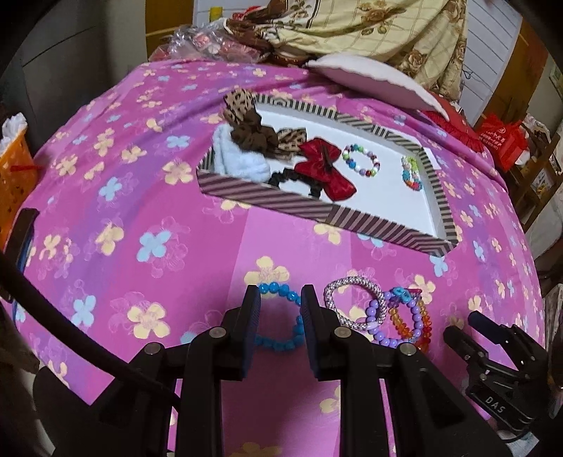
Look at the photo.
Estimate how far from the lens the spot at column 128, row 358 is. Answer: About 13.5 centimeters.
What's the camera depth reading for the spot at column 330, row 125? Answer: About 35.1 centimeters.
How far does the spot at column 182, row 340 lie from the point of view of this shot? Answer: About 15.6 centimeters.
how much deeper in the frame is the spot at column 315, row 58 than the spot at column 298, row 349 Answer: About 48.5 centimeters.
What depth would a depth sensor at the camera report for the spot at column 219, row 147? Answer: About 21.7 centimeters.
